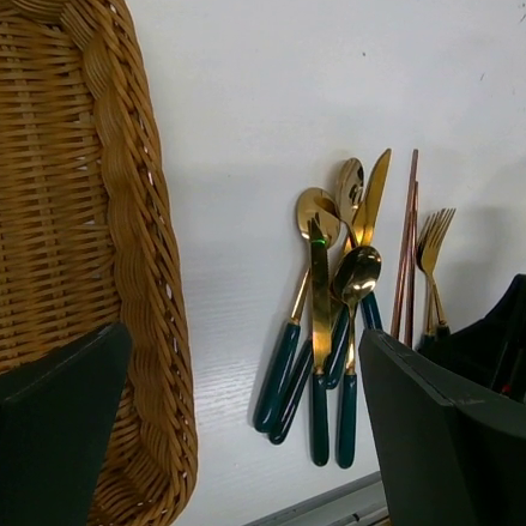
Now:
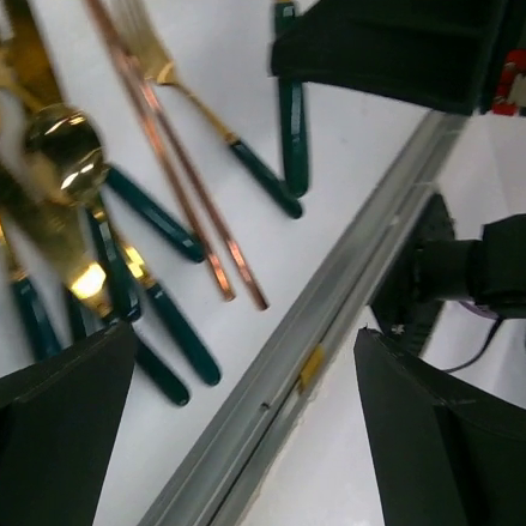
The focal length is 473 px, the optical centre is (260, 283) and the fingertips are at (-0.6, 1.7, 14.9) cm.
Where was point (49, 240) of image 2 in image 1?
[321, 312]
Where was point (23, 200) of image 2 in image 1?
[324, 284]
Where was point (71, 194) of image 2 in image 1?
[344, 295]
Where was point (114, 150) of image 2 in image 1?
[378, 286]
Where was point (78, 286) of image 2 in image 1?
[316, 348]
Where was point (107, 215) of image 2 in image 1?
[354, 317]
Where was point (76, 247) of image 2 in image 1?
[329, 325]
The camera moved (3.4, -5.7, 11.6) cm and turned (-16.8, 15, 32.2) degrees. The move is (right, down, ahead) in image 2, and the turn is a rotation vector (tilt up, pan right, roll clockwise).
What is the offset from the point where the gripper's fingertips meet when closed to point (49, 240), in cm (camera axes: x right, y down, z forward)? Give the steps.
Match in image 1: (321, 312)
Lens distortion: small
Without the rotation = (321, 312) rotated by (16.8, -15, -32.2) degrees = (169, 174)
Shift in x = 169 - 49 = 120 px
Pixels from centre = 169 - 260 = -91 px
Depth = (focal length × move right - pixels from centre × move ahead) / shift = (473 × 3.4 - (-91) × 11.6) / 120 = (1608.2 - (-1055.6)) / 120 = 2663.8 / 120 = 22.2 cm
Right of the camera = (x - centre x) × depth / focal length = (49 - 260) × 22.2 / 473 = -9.9 cm
Down from the camera = (y - centre y) × depth / focal length = (240 - 283) × 22.2 / 473 = -2.0 cm
From the fingertips = (right, down, depth) - fingertips = (-9.9, -2.0, 22.2) - (-0.6, 1.7, 14.9) = (-9.3, -3.7, 7.3) cm
Is that point where the fingertips would close? no
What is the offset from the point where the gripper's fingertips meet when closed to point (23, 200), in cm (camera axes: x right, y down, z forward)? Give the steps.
Match in image 1: (324, 284)
Lens distortion: small
Without the rotation = (324, 284) rotated by (16.8, -15, -32.2) degrees = (155, 147)
Shift in x = 155 - 23 = 132 px
Pixels from centre = 155 - 260 = -105 px
Depth = (focal length × move right - pixels from centre × move ahead) / shift = (473 × 3.4 - (-105) × 11.6) / 132 = (1608.2 - (-1218)) / 132 = 2826.2 / 132 = 21.4 cm
Right of the camera = (x - centre x) × depth / focal length = (23 - 260) × 21.4 / 473 = -10.7 cm
Down from the camera = (y - centre y) × depth / focal length = (200 - 283) × 21.4 / 473 = -3.8 cm
From the fingertips = (right, down, depth) - fingertips = (-10.7, -3.8, 21.4) - (-0.6, 1.7, 14.9) = (-10.1, -5.5, 6.5) cm
Is that point where the fingertips would close? no
